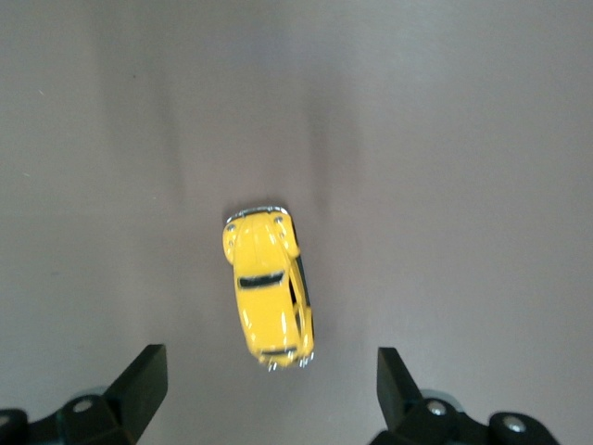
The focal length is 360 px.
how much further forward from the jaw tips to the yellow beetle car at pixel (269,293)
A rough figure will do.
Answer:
5 cm
